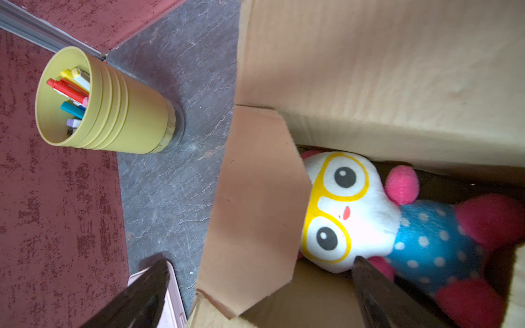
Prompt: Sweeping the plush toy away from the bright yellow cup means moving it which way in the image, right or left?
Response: right

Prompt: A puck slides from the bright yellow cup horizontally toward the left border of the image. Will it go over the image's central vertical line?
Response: no

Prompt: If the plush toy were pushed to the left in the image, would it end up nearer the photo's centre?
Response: yes

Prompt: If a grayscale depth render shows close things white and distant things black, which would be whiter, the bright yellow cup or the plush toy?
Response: the plush toy

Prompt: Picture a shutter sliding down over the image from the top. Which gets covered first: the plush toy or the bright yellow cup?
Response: the bright yellow cup

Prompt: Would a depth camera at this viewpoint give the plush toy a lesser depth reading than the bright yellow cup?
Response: yes

